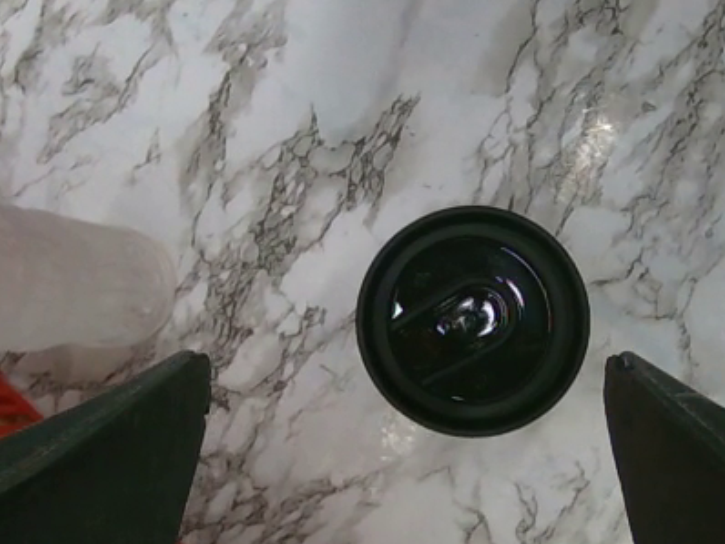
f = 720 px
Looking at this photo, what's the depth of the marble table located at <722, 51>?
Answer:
Depth: 34.0 centimeters.
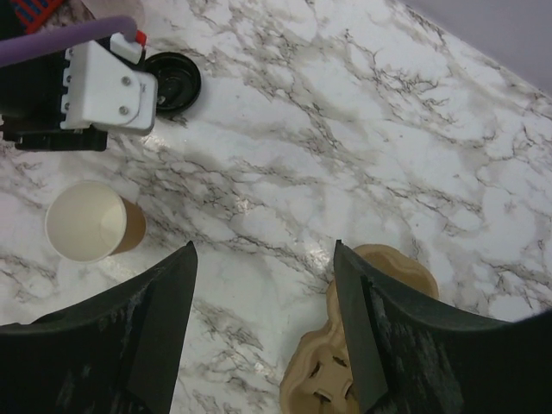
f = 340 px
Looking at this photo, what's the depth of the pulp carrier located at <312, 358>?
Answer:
Depth: 36.0 centimeters.
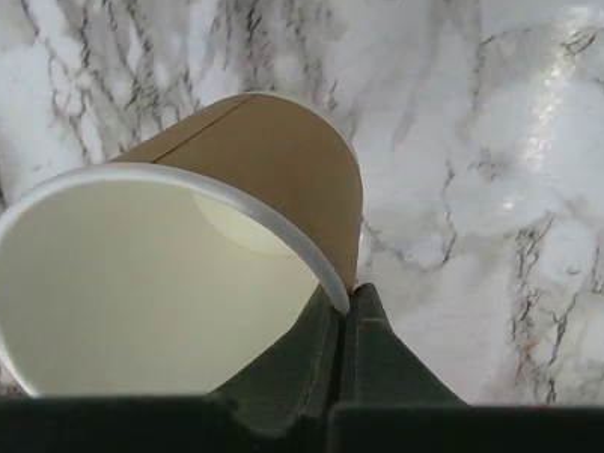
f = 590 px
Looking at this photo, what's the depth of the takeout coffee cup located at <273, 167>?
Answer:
Depth: 13.9 centimeters.
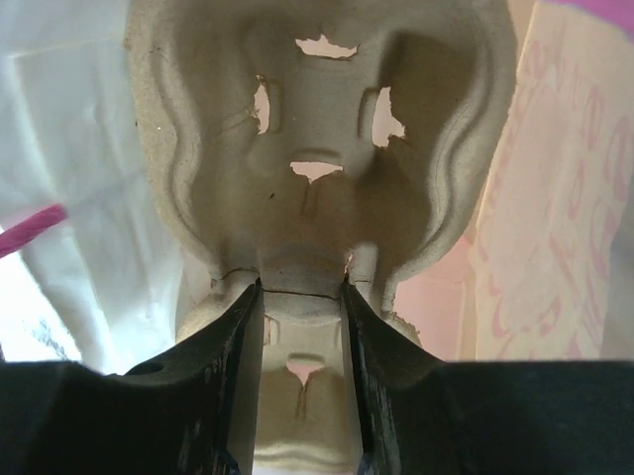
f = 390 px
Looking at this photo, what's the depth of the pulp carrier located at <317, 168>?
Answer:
Depth: 15.8 centimeters.
